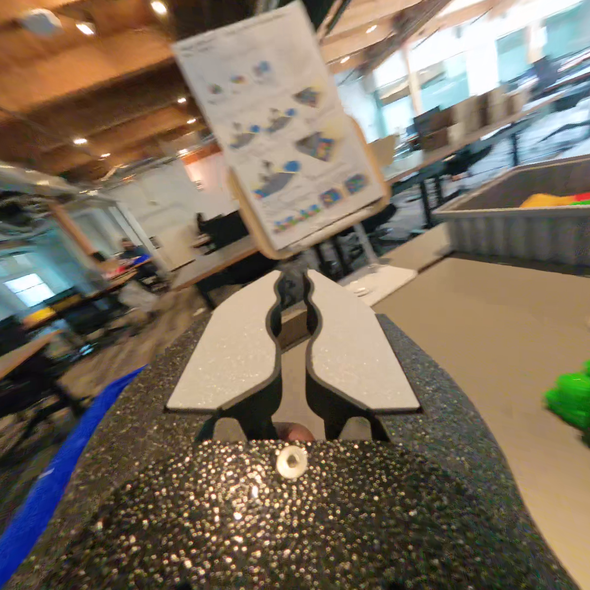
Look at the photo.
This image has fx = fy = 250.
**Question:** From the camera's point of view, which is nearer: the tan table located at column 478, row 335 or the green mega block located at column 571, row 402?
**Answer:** The green mega block is the nearer one.

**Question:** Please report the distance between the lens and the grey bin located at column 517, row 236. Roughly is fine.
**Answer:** The camera is 0.4m from the grey bin located at column 517, row 236.

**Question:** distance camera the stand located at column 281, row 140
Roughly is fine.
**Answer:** I'd estimate 0.5m.

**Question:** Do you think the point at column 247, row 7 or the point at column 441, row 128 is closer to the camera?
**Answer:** That would be the point at column 441, row 128.

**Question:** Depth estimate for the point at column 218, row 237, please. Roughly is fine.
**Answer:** Estimated at 2.5m.

